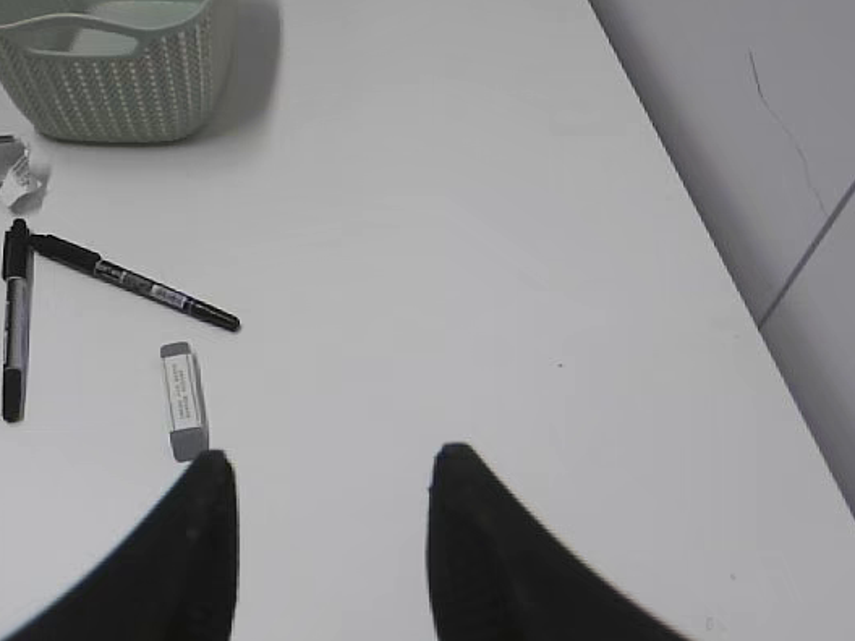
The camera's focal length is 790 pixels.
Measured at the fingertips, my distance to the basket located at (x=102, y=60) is 41.6 centimetres.
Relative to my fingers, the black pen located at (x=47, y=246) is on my left.
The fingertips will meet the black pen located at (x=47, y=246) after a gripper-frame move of 16.2 centimetres left, 7.0 centimetres down and 35.0 centimetres forward.
